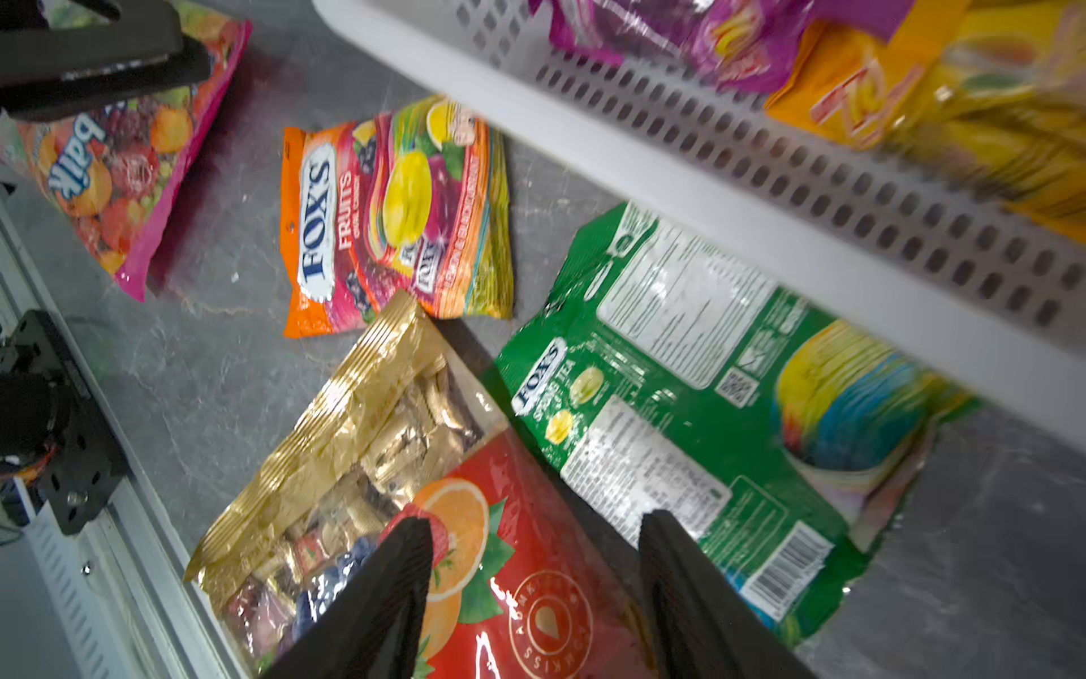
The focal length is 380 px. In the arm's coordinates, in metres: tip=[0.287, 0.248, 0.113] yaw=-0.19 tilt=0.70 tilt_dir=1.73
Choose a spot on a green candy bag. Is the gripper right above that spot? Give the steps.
Green candy bag: at (699, 399)
Where the gripper would land: (590, 481)
Offset right in the picture ≈ 0.050 m
Offset up in the picture ≈ 0.035 m
Picture right, in the arm's axes = (cos(yaw), sin(yaw)) = (cos(-0.19), sin(-0.19)) = (0.982, -0.189)
Picture up, in the arm's axes = (-sin(yaw), cos(yaw)) = (0.189, 0.982)
Move = offset right × picture right + offset up × picture up = 0.050 × (0.982, -0.189) + 0.035 × (0.189, 0.982) = (0.056, 0.025) m
Goal = tip + move = (0.287, 0.248) + (0.056, 0.025) = (0.343, 0.273) m
Length of the move = √(0.056² + 0.025²) = 0.061 m
Lined up (within 0.02 m)? 0.061 ≥ 0.02, so no
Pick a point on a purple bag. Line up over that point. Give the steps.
Purple bag: at (733, 38)
Where the gripper would land: (590, 481)
Offset right in the picture ≈ 0.070 m
Offset up in the picture ≈ 0.172 m
Picture right, in the arm's axes = (cos(yaw), sin(yaw)) = (cos(-0.19), sin(-0.19)) = (0.982, -0.189)
Picture up, in the arm's axes = (-sin(yaw), cos(yaw)) = (0.189, 0.982)
Move = offset right × picture right + offset up × picture up = 0.070 × (0.982, -0.189) + 0.172 × (0.189, 0.982) = (0.101, 0.156) m
Goal = tip + move = (0.287, 0.248) + (0.101, 0.156) = (0.388, 0.404) m
Length of the move = √(0.101² + 0.156²) = 0.186 m
Lined up to begin with (within 0.02 m)? 0.186 ≥ 0.02, so no
